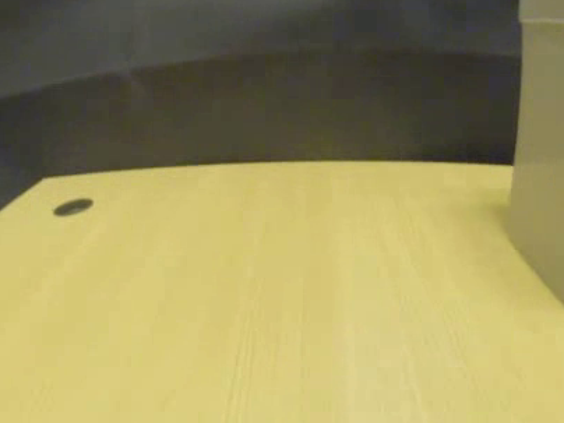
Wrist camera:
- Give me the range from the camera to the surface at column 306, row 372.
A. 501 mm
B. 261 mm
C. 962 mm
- B
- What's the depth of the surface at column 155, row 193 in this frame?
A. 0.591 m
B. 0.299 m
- A
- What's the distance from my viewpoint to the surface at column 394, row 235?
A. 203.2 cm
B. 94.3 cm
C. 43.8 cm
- C
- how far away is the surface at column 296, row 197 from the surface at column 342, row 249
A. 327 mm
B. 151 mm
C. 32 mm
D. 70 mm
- B
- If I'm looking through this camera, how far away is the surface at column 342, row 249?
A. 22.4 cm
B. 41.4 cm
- B
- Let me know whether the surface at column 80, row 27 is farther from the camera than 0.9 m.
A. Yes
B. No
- B
